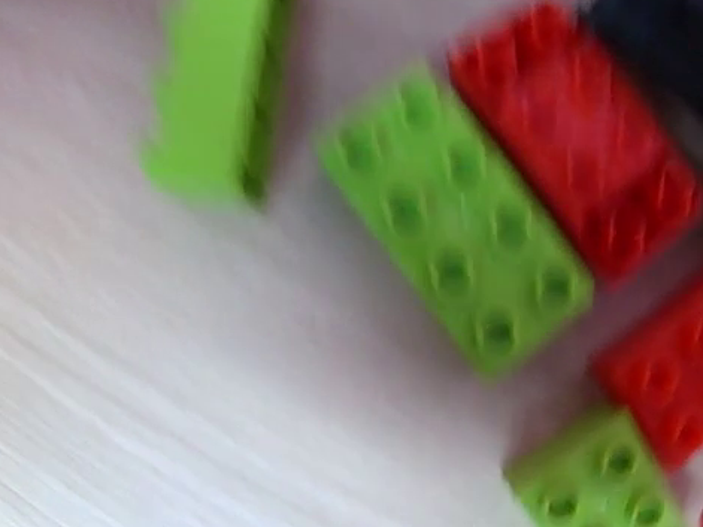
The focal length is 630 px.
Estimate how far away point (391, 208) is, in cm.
13.4
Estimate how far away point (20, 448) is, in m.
0.16
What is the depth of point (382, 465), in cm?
15.2
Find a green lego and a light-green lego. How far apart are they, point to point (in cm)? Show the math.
Green lego: pixel (418, 170), depth ≈ 13.4 cm
Light-green lego: pixel (593, 488), depth ≈ 12.9 cm
Gap in the image plane ≈ 8.2 cm
Depth gap = 13.4 - 12.9 = 0.5 cm
Straight-line distance = √(gap in the image plane² + depth gap²) = √(8.2² + 0.5²) = 8.2 cm
